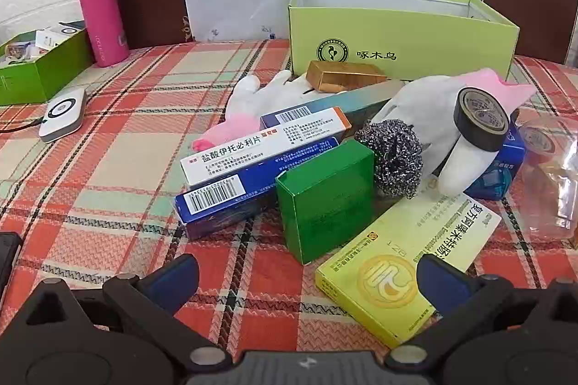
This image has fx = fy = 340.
Compute the norm of the vector from the green box seen at (323,200) to the yellow medicine box seen at (404,267). (in mm) A rough figure will do. Just the number.
Answer:
61
Measure how far the steel scourer seen at (390,157) and the open light-green box seen at (399,40) are from each other. (in mm) A rough figure will do. Just the number.
Answer:
210
depth from camera for the open light-green box seen at (399,40)
(in mm) A rough figure will do. Just the number.
Answer:
355
I want to know how far the pink bottle is from the camera. (in mm) A rough figure will do. Just the number.
Answer:
428
